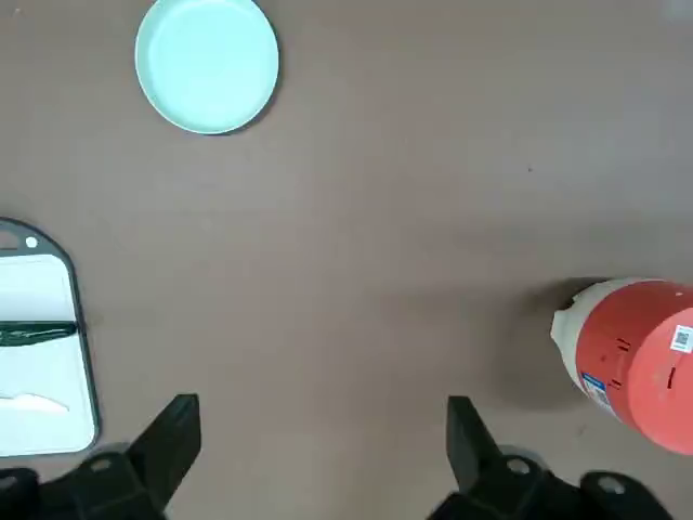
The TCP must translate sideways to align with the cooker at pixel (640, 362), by 303 millimeters to the right.
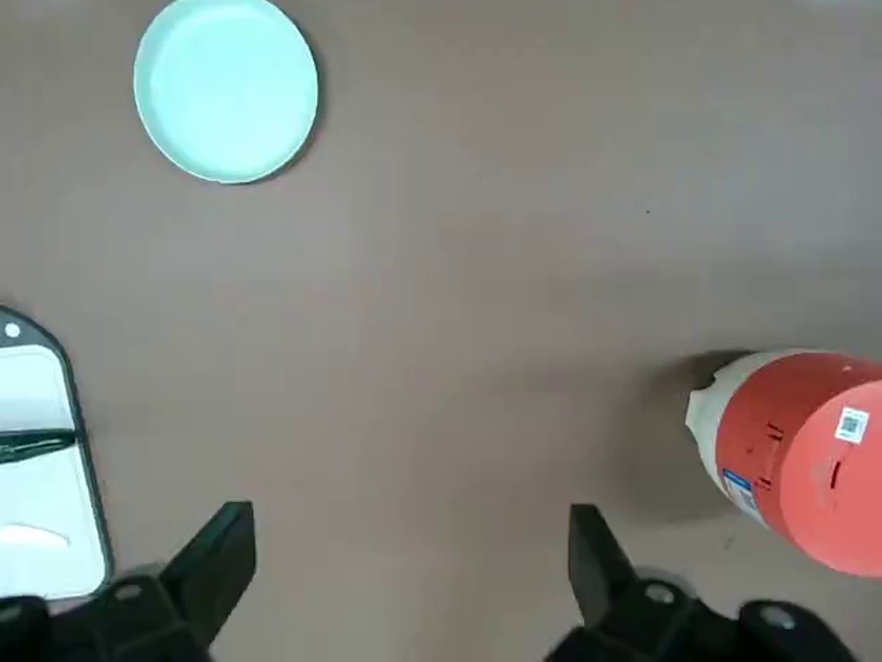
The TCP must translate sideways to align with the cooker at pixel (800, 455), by 286 millimeters to the right.
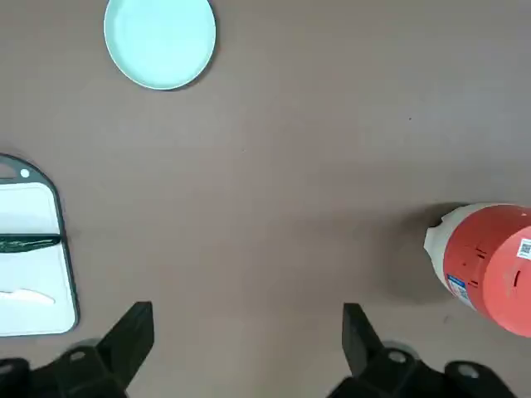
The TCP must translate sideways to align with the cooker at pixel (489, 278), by 302 millimeters to the right.
